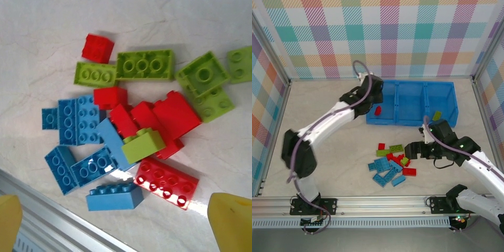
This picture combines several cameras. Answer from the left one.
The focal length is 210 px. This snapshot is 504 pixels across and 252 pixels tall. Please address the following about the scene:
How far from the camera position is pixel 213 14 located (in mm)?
220

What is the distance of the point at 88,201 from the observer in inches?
10.00

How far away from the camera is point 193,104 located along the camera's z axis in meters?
0.221

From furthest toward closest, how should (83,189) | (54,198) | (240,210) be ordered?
(54,198) > (83,189) > (240,210)

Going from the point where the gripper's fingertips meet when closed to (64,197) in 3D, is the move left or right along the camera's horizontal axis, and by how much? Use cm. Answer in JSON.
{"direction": "left", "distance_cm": 8.8}

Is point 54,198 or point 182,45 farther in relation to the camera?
point 54,198

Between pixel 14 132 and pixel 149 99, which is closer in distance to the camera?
pixel 149 99

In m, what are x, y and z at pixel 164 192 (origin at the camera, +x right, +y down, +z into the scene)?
(0.041, 0.072, 0.226)

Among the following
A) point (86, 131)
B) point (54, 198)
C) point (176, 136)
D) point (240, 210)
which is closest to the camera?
point (240, 210)

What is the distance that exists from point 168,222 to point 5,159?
0.995ft

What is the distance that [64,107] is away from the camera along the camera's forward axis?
0.926 feet

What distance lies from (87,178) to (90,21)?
0.215 metres

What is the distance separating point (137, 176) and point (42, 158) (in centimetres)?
17.4

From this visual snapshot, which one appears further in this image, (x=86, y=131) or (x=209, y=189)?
(x=86, y=131)

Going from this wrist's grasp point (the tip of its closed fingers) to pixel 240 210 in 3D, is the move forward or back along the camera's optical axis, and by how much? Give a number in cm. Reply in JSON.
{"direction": "back", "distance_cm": 1.8}

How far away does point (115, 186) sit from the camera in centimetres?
25.2

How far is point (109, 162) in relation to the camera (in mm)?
254

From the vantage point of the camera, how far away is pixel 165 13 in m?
0.240

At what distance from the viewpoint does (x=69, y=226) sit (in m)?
0.308

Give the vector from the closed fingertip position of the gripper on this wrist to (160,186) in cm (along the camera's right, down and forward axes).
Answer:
(4.3, 3.1, 13.6)

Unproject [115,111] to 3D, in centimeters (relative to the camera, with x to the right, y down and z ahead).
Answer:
(-1.2, -1.7, 23.6)

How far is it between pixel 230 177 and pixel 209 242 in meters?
0.076

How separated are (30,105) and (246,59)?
1.001ft

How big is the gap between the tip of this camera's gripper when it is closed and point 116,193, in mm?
153

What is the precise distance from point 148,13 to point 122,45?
0.157 feet

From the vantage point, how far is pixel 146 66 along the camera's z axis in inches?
9.01

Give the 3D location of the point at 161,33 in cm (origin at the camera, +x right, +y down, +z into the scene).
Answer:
(4.1, -10.7, 24.3)
